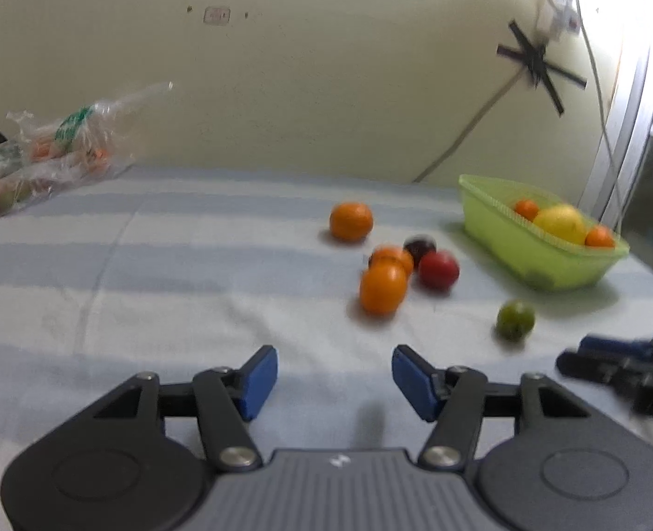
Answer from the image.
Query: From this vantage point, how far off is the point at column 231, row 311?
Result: Depth: 203 mm.
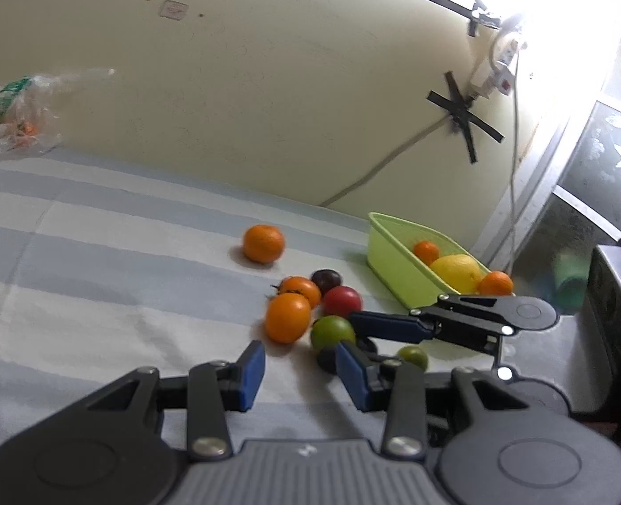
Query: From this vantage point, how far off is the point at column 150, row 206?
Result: Depth: 303 mm.
